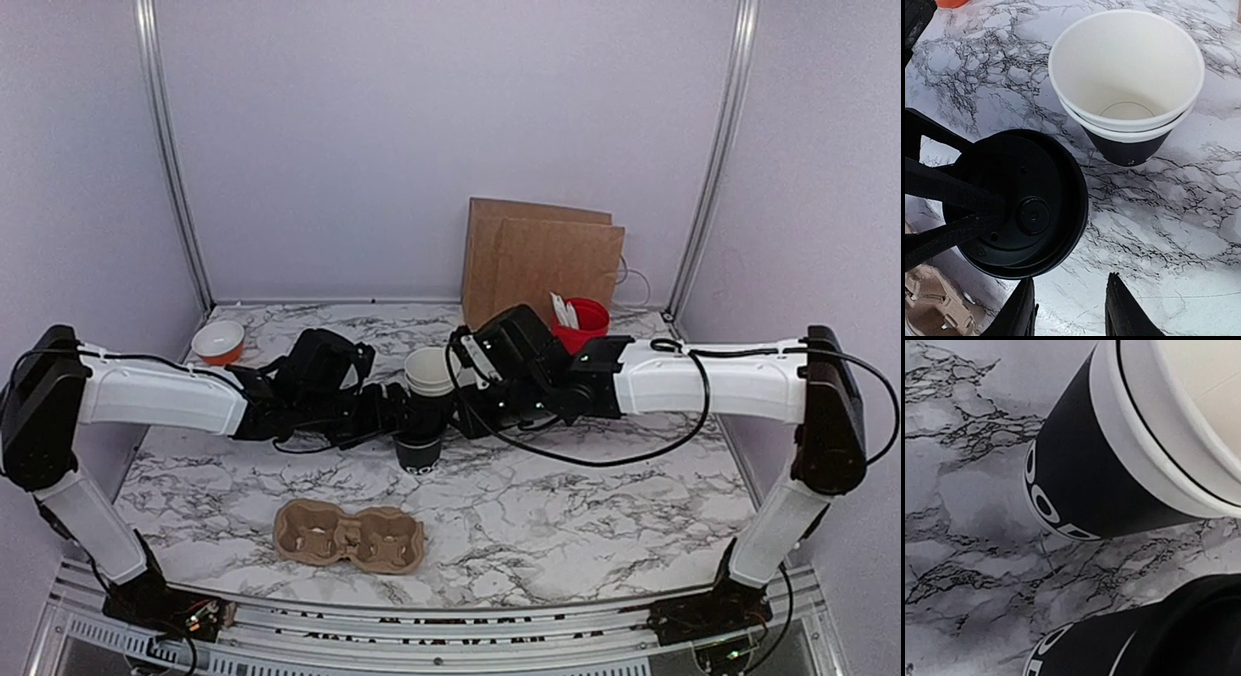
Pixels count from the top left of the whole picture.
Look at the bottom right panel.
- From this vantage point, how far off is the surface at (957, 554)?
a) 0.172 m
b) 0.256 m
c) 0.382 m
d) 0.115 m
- a) 0.172 m
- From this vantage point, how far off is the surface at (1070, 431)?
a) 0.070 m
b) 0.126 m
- b) 0.126 m
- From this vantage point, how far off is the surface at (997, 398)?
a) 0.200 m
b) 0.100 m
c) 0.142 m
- a) 0.200 m
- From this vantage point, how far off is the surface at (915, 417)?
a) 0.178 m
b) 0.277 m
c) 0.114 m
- a) 0.178 m
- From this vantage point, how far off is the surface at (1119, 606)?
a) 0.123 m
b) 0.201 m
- b) 0.201 m
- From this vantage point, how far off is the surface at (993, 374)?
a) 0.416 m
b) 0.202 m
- b) 0.202 m
